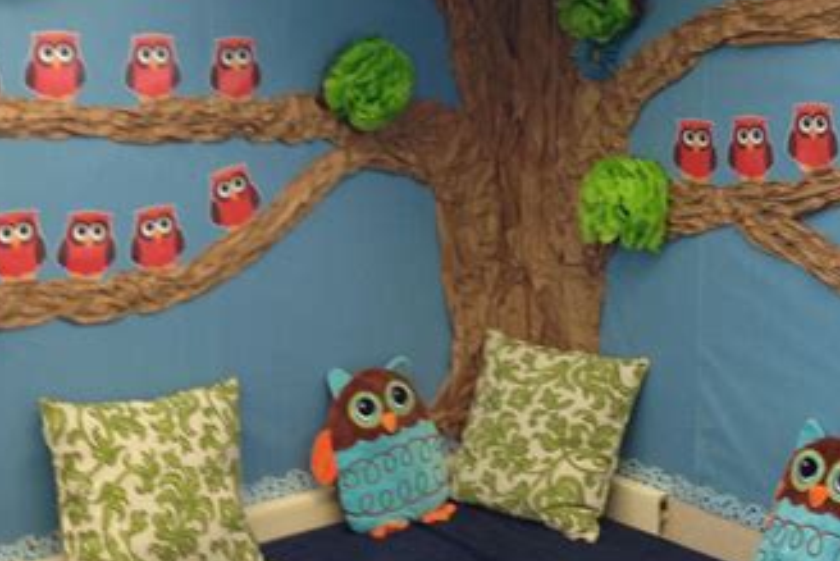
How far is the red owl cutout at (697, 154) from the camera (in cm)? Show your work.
Endpoints: (695, 119), (696, 182)
Actual span: about 13.8 cm
Apparent span = sqrt((696 - 695)^2 + (182 - 119)^2) = 63 px
Focal length: about 1490 px
Distance from the camera = focal length * actual span / apparent span = 1490 * 13.8 / 63 = 326.4 cm
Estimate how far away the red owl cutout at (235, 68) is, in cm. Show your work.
Endpoints: (236, 36), (236, 100)
Actual span: about 13.8 cm
Apparent span = 100 - 36 = 64 px
Distance from the camera = focal length * actual span / apparent span = 1490 * 13.8 / 64 = 321.3 cm
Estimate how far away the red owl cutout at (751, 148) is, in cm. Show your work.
Endpoints: (751, 116), (751, 181)
Actual span: about 13.9 cm
Apparent span = 181 - 116 = 65 px
Distance from the camera = focal length * actual span / apparent span = 1490 * 13.9 / 65 = 318.6 cm
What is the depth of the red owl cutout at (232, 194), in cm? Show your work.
Endpoints: (233, 165), (233, 229)
Actual span: about 13.9 cm
Apparent span = 229 - 165 = 64 px
Distance from the camera = focal length * actual span / apparent span = 1490 * 13.9 / 64 = 323.6 cm
